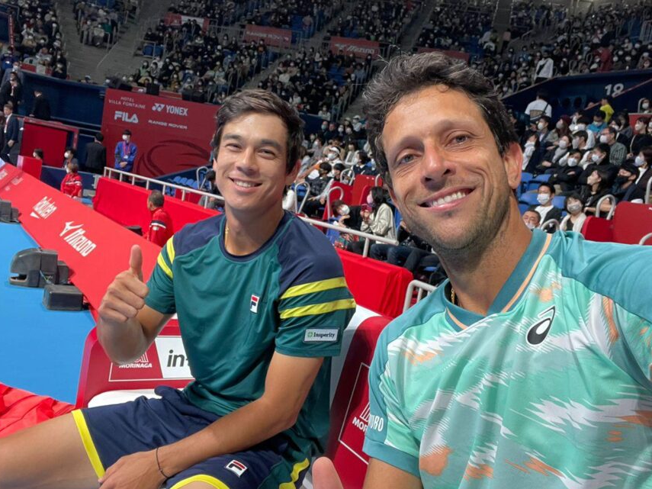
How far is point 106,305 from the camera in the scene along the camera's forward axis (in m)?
1.97

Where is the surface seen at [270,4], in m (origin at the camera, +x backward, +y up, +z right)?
(-31.60, 12.87, -2.97)

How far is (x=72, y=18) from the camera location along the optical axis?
95.1 feet

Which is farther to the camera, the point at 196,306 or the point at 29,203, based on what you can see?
the point at 29,203

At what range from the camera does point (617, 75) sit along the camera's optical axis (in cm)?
1834

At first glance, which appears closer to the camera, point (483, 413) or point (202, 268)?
point (483, 413)

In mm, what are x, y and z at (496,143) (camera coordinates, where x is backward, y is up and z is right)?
(-1433, 249, 420)

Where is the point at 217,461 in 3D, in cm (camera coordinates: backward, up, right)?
(-185, -68, -34)

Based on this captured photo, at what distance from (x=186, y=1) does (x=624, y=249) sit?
33.9m

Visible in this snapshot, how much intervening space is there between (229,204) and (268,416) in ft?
2.59

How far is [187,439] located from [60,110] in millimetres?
21427

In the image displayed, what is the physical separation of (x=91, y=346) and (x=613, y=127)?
12.4 meters

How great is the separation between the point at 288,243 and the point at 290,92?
2273 cm

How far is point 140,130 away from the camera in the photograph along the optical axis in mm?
20280

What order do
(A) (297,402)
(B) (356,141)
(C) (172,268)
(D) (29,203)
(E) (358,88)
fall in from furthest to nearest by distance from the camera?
(E) (358,88)
(B) (356,141)
(D) (29,203)
(C) (172,268)
(A) (297,402)

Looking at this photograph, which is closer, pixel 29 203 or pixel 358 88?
pixel 29 203

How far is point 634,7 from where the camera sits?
82.8 ft

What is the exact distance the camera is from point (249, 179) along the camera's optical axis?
7.26 feet

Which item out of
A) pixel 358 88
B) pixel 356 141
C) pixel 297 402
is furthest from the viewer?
pixel 358 88

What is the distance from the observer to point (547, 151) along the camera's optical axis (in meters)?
13.1

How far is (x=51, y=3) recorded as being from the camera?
93.2 ft

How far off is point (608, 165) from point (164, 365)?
949 centimetres

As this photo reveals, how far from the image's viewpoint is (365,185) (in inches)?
494
